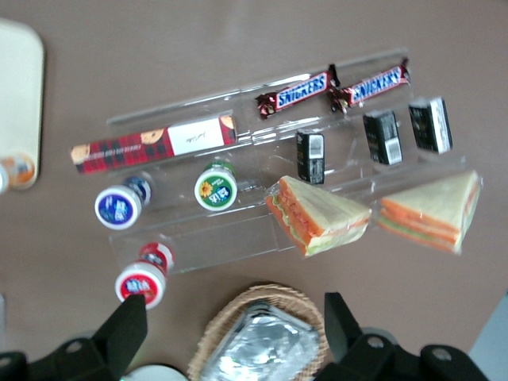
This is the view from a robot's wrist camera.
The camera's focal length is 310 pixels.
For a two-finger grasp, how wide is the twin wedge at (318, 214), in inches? ~5.3 inches
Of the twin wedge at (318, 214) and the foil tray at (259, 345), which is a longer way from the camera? the foil tray
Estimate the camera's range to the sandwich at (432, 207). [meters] ~0.367 meters
